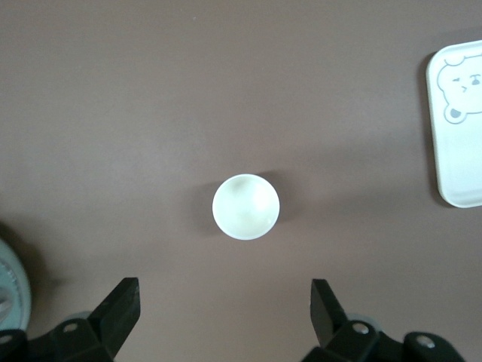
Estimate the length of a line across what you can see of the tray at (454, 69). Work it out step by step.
Real span ~ 21.8 cm
Edge pixels: (454, 45), (454, 205)
Span in pixels = 205 - 45 = 160 px
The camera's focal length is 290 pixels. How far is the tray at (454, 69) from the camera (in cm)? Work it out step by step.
Distance = focal length * real span / span in pixels = 290 * 21.8 / 160 = 39.5 cm
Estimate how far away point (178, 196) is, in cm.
42.3
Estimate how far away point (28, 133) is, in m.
0.418
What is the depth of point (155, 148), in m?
0.417
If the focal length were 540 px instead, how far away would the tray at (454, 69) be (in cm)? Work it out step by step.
Distance = focal length * real span / span in pixels = 540 * 21.8 / 160 = 73.6 cm
